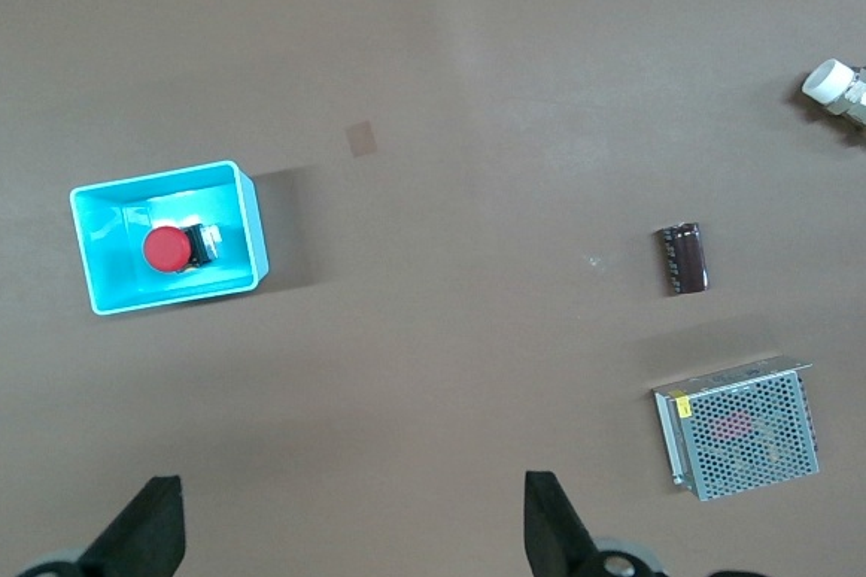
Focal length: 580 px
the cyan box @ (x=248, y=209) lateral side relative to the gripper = left
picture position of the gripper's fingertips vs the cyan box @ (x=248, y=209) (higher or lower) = lower
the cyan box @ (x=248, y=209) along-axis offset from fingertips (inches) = 13.4
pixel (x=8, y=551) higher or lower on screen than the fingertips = lower
